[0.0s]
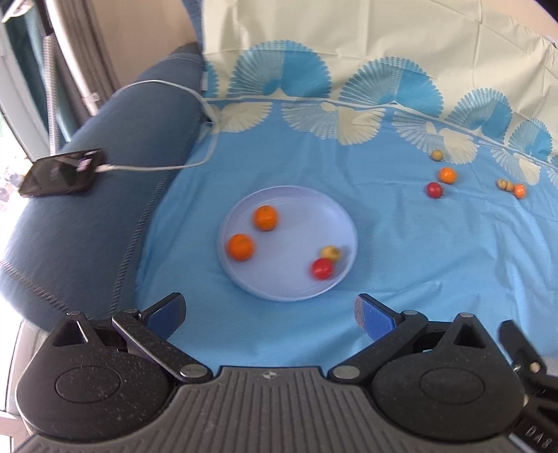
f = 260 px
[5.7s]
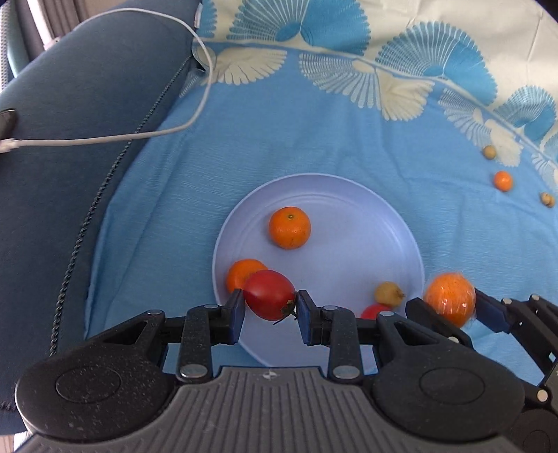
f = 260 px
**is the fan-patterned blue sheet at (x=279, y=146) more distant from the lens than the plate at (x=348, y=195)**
Yes

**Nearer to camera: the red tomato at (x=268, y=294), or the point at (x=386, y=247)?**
red tomato at (x=268, y=294)

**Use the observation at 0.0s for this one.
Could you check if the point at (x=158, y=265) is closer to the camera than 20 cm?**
No

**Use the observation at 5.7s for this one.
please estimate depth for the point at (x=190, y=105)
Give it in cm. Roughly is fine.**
33

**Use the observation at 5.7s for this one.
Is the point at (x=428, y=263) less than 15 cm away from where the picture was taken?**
No

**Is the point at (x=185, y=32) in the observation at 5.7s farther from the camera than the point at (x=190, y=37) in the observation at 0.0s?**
No

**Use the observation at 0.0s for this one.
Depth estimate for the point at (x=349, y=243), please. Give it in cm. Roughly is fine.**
36

